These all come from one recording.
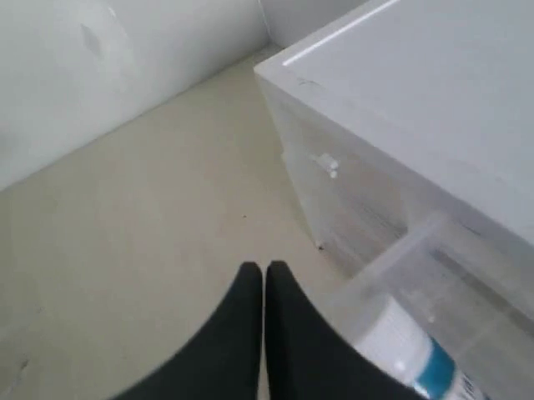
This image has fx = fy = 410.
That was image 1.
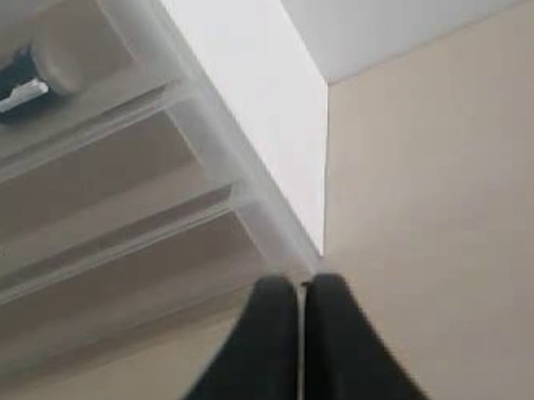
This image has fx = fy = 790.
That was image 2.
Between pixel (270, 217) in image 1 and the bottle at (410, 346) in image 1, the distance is 40.8 centimetres.
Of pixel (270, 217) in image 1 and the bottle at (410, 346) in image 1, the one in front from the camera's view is the bottle at (410, 346) in image 1.
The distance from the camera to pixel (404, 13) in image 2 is 62.9 centimetres.
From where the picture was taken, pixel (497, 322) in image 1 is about 23.4 centimetres away.
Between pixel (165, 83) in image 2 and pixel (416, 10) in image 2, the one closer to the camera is pixel (165, 83) in image 2.
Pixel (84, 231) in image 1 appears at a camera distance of 68.2 centimetres.
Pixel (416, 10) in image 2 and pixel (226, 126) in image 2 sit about 25.7 centimetres from each other.
